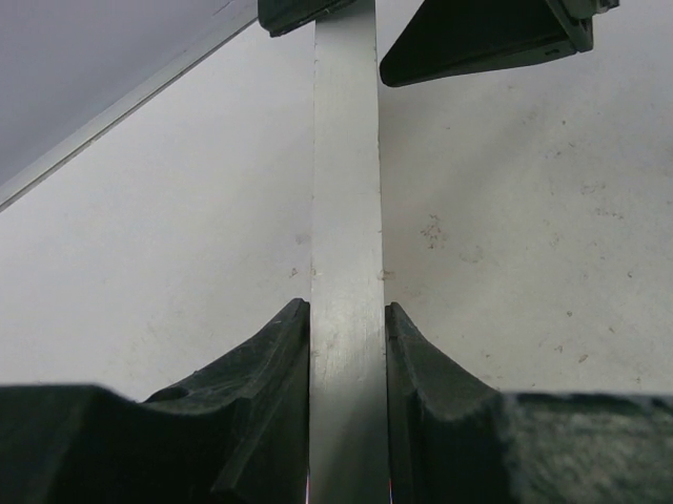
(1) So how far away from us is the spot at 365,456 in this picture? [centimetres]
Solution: It's roughly 11.5 cm from the lens.
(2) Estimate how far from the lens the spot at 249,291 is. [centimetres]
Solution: Estimated at 47.5 cm.
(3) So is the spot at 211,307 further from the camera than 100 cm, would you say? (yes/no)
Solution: No.
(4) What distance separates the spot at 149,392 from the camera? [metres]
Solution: Around 0.453 m.
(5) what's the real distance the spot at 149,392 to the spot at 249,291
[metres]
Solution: It's about 0.136 m.
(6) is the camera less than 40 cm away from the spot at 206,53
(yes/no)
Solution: No.
